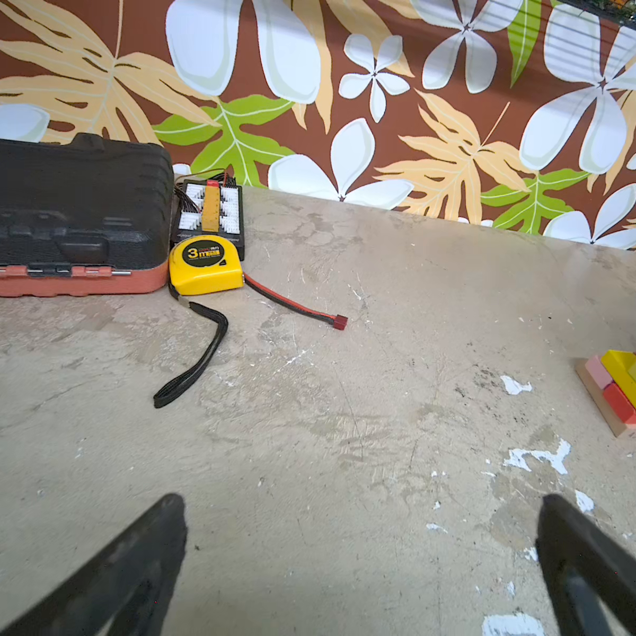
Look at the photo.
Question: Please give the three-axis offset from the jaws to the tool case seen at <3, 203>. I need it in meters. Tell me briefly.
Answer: Go 0.249 m to the left, 0.040 m up and 0.199 m forward.

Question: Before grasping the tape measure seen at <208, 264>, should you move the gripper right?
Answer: no

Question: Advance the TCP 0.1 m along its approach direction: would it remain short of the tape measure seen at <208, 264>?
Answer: yes

